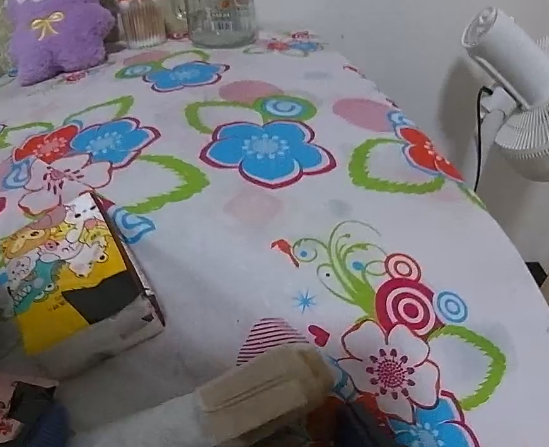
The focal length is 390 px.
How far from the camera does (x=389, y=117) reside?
296mm

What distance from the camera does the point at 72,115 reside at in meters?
0.305

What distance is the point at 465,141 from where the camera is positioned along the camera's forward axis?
0.765 metres

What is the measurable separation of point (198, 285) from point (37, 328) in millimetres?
68

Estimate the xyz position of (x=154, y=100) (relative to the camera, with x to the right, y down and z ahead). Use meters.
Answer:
(-0.098, -0.110, 0.314)

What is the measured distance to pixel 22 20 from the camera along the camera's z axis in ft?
1.235

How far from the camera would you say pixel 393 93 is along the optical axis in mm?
678

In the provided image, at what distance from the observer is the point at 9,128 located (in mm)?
303

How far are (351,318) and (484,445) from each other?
73 millimetres

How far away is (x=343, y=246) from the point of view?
18.0cm

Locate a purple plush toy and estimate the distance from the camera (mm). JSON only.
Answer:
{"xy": [59, 14], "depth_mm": 382}

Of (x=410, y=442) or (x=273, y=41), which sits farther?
(x=273, y=41)

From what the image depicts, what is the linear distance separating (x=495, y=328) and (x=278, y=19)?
22.17 inches

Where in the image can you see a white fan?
(538,96)

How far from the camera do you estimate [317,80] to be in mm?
352

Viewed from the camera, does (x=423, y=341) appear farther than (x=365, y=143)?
No

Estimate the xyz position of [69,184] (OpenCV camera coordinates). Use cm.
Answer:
(-12.5, -2.9, 21.8)

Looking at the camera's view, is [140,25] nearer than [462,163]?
Yes

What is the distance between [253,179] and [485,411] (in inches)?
6.43

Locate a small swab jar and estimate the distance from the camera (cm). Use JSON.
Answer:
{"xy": [142, 19], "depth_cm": 45.3}
